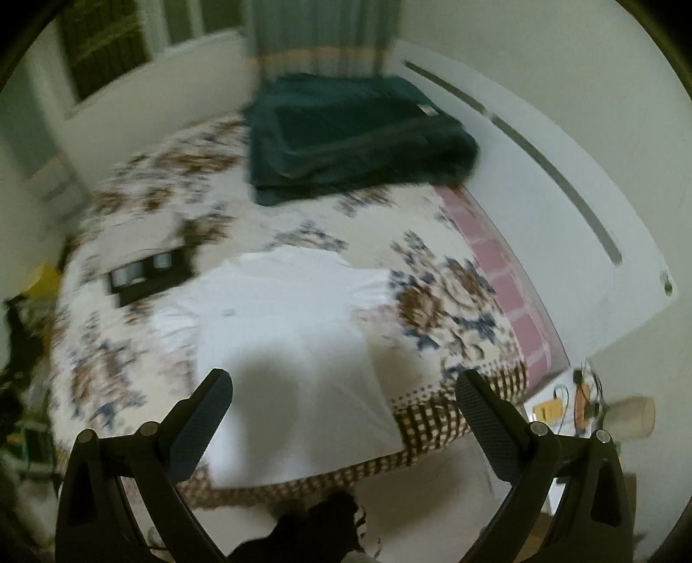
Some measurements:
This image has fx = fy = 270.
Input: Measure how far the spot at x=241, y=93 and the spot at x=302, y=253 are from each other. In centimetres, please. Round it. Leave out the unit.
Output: 138
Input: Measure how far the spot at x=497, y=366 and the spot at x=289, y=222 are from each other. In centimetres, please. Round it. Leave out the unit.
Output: 76
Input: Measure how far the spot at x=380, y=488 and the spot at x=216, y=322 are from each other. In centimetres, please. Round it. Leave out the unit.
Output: 86
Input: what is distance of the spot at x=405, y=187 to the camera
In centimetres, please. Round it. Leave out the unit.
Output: 92
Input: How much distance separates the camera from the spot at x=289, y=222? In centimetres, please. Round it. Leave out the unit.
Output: 82
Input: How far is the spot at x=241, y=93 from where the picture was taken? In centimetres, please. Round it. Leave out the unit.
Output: 126
